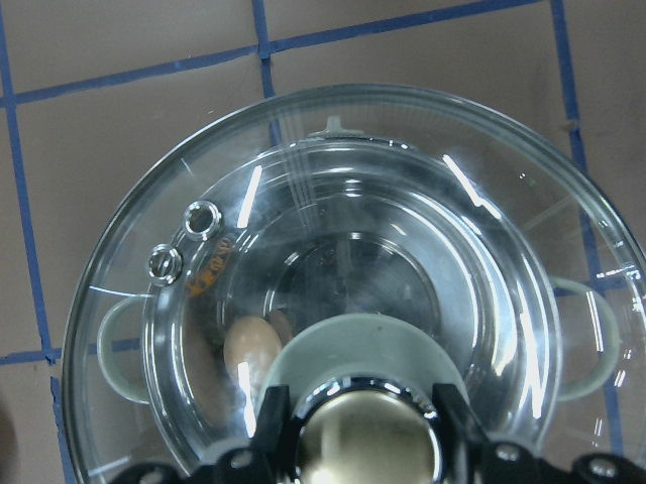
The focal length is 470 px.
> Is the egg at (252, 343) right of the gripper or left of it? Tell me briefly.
Left for the egg at (252, 343).
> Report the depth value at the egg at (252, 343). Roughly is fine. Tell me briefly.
Somewhere near 28 cm.
